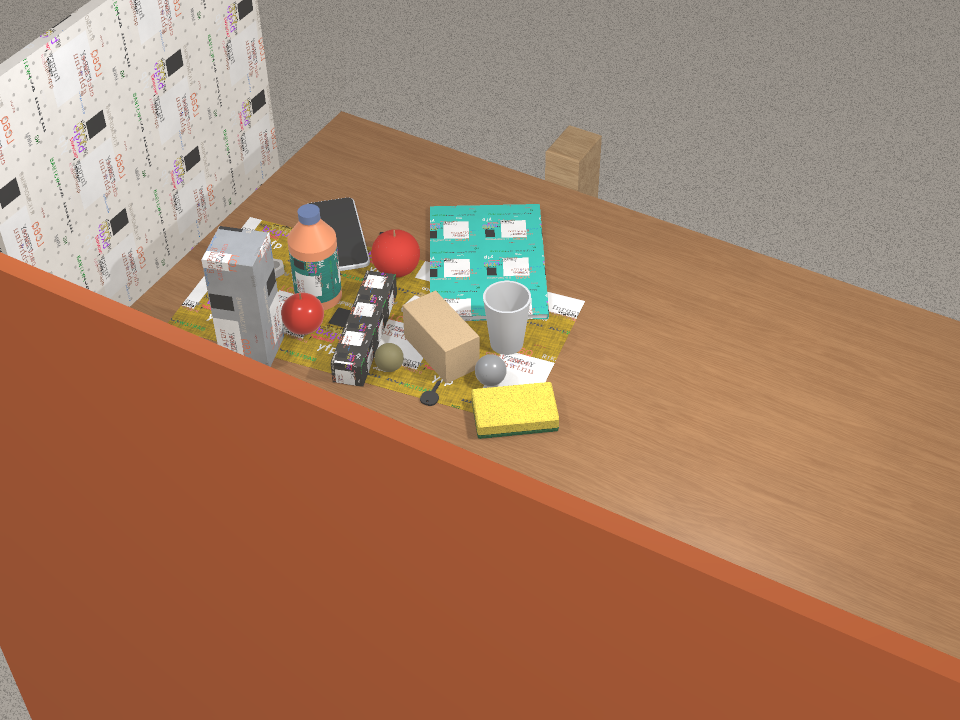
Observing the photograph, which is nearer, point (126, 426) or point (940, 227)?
point (126, 426)

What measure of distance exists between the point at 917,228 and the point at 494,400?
2.088 m

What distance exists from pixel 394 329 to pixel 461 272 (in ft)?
0.471

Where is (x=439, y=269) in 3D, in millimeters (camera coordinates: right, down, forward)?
(-59, -132, 2100)

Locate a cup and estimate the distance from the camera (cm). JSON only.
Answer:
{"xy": [506, 315], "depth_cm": 192.3}

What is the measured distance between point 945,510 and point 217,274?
3.173 feet

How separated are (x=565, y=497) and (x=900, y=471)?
794 millimetres

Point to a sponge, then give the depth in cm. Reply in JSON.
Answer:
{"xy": [515, 410], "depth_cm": 188.0}

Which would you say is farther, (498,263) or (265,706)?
(498,263)

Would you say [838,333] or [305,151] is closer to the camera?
[838,333]

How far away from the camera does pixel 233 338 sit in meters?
1.940

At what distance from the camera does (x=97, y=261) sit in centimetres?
222.1

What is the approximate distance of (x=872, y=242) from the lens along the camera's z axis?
11.805 ft

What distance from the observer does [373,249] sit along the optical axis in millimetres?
2075

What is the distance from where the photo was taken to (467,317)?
6.677 ft

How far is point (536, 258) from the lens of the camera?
2116 millimetres

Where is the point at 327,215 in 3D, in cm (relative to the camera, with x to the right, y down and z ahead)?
(-23.2, -22.0, 219.3)

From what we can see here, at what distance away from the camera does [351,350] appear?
6.367 feet

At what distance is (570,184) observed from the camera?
3.523 m
